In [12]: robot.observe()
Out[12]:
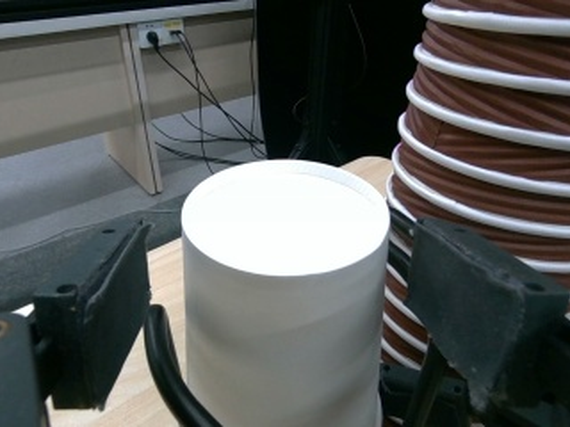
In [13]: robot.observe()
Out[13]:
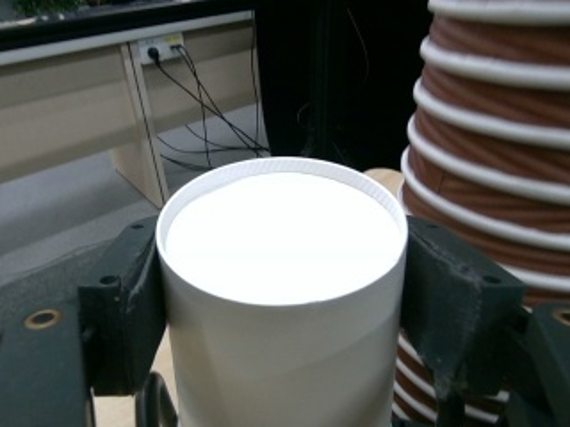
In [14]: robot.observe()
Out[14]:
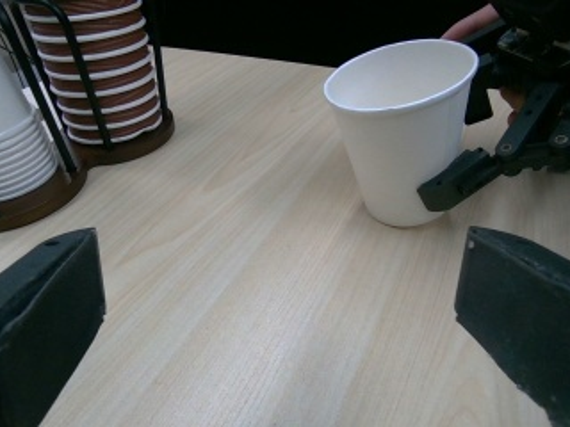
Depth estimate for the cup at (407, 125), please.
Approx. 8.0 inches
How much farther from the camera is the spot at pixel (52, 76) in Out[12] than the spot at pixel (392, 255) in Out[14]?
35.3 inches
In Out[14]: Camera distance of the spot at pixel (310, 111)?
Approx. 15.3 inches
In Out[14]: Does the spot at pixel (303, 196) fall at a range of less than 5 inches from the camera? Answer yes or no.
No
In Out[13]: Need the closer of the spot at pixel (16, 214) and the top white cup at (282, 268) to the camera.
The top white cup at (282, 268)
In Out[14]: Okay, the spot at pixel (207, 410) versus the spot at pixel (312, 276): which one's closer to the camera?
The spot at pixel (207, 410)
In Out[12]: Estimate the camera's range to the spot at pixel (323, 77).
Approx. 51.5 inches
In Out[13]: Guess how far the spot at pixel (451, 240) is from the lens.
Approx. 3.5 inches
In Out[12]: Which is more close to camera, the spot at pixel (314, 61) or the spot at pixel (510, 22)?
The spot at pixel (510, 22)
